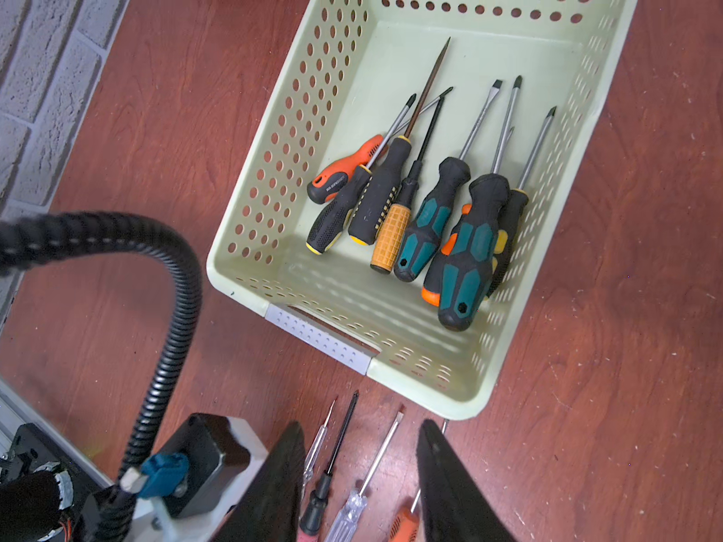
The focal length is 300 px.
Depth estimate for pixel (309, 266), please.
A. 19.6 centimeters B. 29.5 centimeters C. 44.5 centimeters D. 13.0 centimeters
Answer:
B
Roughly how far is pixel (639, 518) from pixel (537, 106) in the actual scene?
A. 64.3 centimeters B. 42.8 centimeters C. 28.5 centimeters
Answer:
C
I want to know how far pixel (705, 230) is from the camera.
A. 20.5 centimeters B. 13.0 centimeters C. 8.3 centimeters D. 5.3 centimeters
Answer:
A
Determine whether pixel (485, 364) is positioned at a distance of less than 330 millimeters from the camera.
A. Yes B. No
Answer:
A
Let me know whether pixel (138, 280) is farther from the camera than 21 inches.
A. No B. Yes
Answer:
A
